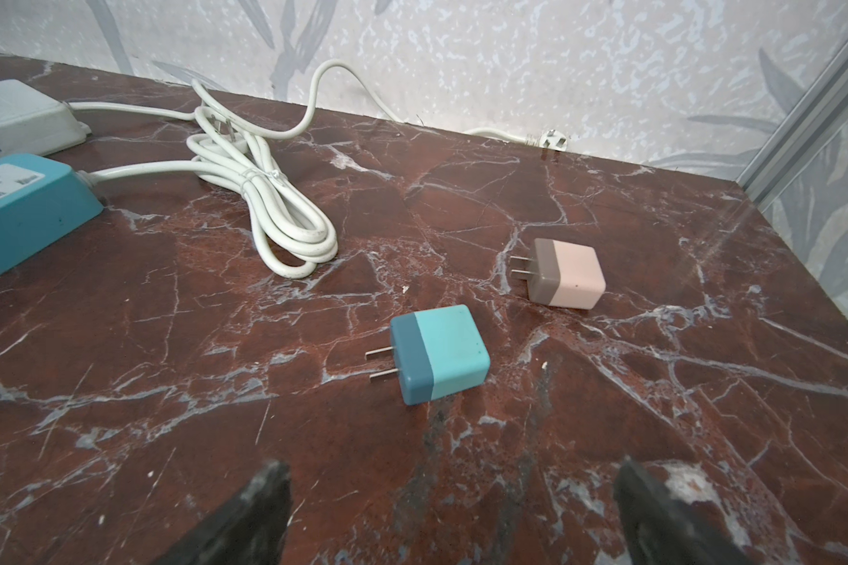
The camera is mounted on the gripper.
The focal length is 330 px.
[INFO] end effector advance needed to reach the teal plug: 72 mm.
